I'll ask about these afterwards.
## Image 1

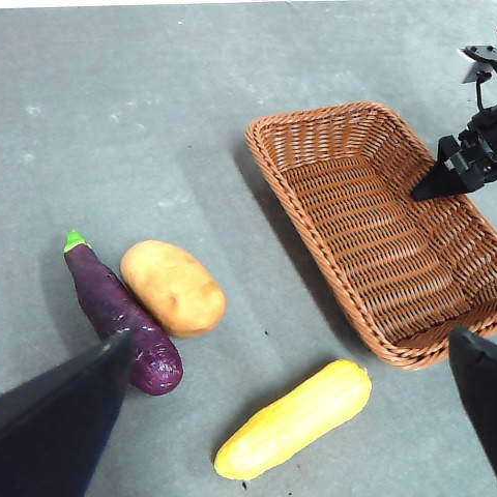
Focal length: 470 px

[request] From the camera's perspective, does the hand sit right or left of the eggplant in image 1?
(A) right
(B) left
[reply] A
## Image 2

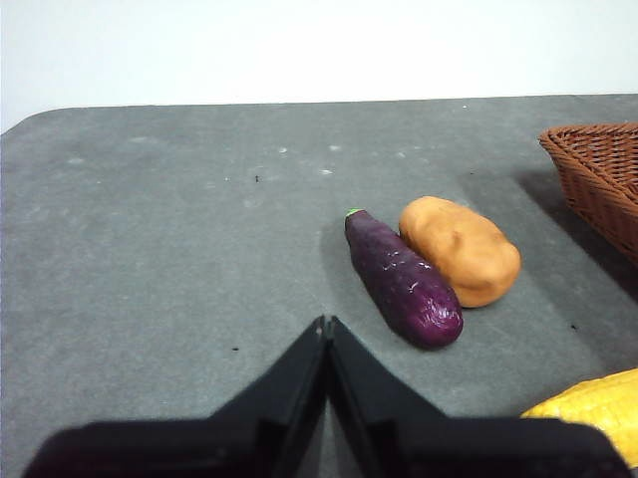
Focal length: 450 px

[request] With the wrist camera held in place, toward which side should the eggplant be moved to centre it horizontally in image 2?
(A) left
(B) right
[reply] A
